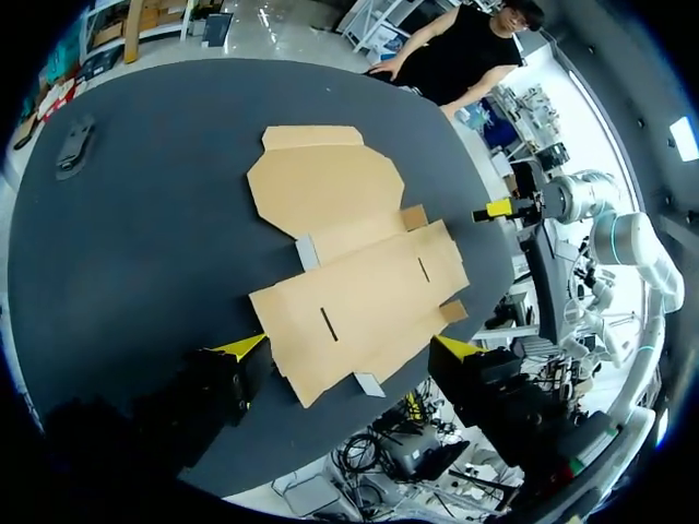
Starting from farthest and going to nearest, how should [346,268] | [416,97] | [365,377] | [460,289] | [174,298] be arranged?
[416,97] > [460,289] > [346,268] > [365,377] > [174,298]

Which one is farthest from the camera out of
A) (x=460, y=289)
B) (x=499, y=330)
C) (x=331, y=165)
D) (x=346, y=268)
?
(x=499, y=330)

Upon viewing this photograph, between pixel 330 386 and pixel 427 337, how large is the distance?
0.581 ft

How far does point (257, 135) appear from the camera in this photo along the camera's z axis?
0.282 m

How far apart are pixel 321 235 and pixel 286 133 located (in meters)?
0.168

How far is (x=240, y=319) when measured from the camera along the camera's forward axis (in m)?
0.219

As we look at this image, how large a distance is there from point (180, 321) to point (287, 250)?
15.0 cm

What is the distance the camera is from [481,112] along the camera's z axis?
8.774ft

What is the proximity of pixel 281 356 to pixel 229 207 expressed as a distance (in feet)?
0.581

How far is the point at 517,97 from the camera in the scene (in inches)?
107.76

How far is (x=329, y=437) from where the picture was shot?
224mm

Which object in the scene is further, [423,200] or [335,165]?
[423,200]

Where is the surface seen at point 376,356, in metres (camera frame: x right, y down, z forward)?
(0.033, 0.134, 0.287)

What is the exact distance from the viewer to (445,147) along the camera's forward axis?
22.35 inches

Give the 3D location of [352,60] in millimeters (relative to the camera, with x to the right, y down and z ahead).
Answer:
(9, -2233, 1927)

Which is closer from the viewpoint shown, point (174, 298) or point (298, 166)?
point (174, 298)

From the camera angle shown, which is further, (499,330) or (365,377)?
(499,330)

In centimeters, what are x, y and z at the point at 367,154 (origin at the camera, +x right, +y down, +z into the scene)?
(2.8, -18.0, 37.9)

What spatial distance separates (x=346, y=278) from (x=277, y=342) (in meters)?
0.121

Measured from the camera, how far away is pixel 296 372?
0.221 m

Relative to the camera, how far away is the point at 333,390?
247 millimetres

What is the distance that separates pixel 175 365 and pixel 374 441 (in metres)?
1.092

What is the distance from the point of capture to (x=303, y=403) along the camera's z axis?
209 millimetres
